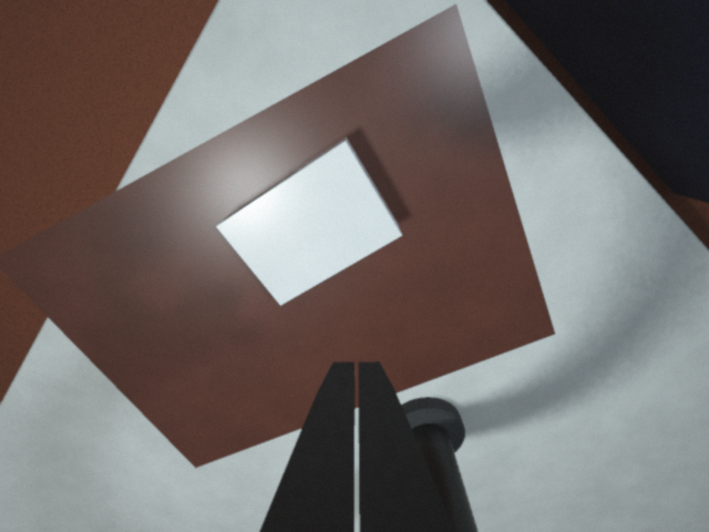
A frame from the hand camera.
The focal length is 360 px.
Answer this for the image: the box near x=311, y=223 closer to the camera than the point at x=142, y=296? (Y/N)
Y

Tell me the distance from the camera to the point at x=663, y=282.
362mm

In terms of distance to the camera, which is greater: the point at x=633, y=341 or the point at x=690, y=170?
The point at x=690, y=170

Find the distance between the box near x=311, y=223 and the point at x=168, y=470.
401mm

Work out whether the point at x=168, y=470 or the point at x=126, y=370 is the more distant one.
The point at x=168, y=470

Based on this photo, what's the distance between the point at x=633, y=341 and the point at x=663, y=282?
73mm

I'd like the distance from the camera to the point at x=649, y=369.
408mm

